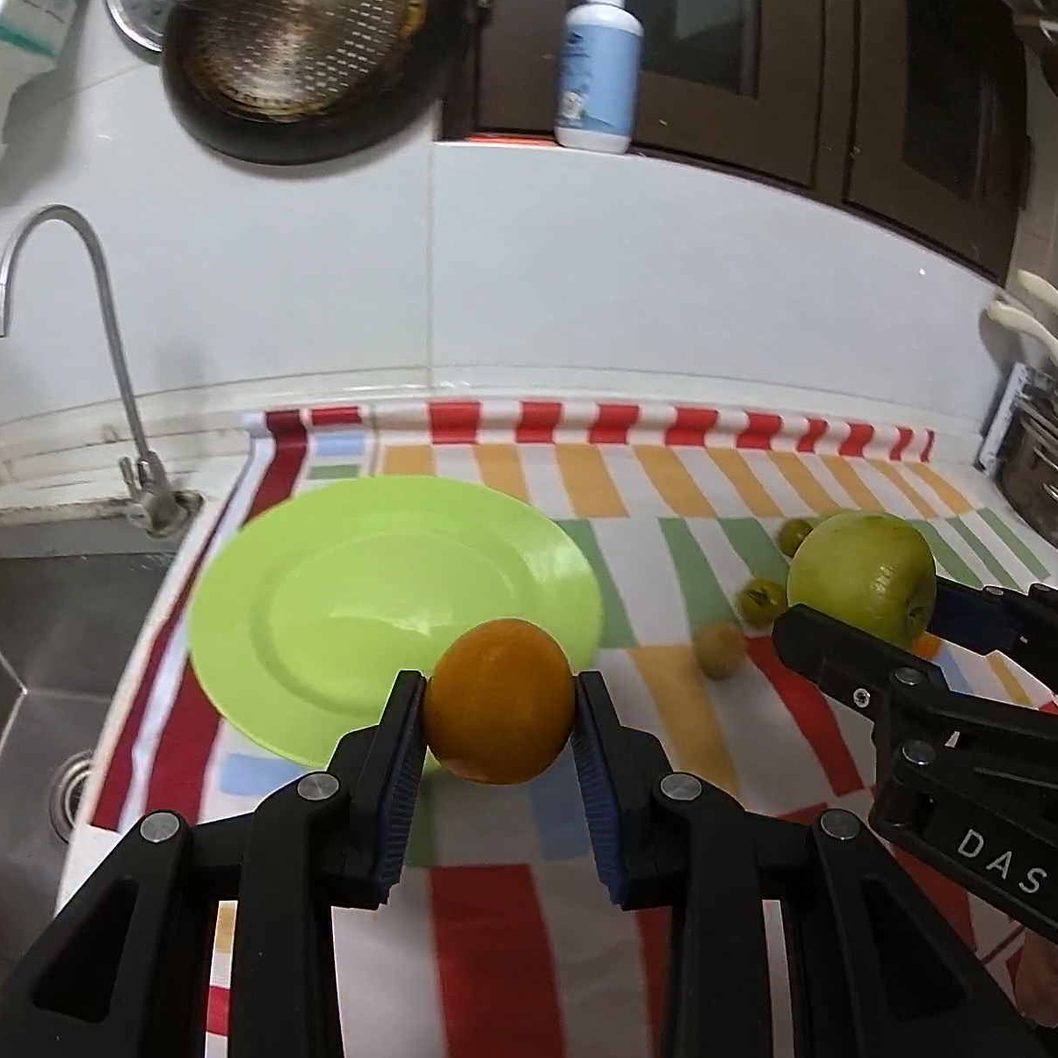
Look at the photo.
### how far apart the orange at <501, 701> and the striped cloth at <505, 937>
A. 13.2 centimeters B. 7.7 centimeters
A. 13.2 centimeters

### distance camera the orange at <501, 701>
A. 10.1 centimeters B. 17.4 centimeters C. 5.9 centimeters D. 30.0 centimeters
A. 10.1 centimeters

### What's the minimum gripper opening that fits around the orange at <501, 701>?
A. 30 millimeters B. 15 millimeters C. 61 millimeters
A. 30 millimeters

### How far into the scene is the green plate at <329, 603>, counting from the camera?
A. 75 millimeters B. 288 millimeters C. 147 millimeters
B. 288 millimeters

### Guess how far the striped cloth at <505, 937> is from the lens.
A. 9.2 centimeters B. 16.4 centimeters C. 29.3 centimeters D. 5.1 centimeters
B. 16.4 centimeters

